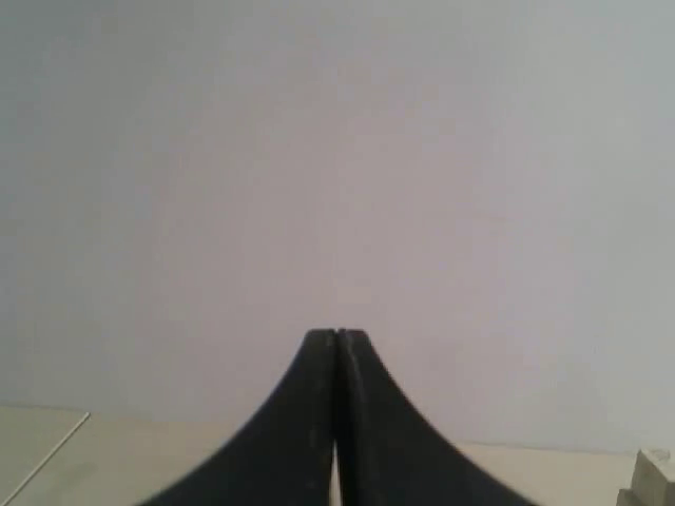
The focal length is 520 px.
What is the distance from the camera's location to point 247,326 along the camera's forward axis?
763 millimetres

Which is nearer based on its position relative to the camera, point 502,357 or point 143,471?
point 143,471

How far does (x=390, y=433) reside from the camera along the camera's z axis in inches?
2.97

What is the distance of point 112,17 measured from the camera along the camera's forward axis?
2.110 feet

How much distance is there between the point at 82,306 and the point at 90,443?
0.20m

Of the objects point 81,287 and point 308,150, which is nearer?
point 308,150

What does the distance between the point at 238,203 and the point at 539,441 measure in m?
0.58

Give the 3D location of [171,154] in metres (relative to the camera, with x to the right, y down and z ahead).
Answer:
(-0.218, -0.100, 0.692)

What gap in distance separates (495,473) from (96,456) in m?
0.56

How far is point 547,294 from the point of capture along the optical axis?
730 mm

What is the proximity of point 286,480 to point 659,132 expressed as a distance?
29.21 inches

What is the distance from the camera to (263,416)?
3.12 inches

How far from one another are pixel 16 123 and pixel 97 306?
0.27 meters

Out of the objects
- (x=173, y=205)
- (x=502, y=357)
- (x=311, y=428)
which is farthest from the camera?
(x=502, y=357)

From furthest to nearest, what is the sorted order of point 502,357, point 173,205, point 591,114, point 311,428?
point 502,357, point 173,205, point 591,114, point 311,428

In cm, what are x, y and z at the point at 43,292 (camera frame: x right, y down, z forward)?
(-42.4, 9.1, 76.3)

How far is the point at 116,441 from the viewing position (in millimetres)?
760

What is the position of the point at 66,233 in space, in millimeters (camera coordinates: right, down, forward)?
(-376, 5, 733)

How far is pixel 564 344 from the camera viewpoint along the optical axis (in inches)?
29.54

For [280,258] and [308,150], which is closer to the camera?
[308,150]

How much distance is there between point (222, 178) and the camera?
0.70 m

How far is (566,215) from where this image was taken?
696 mm

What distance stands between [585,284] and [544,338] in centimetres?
9.7
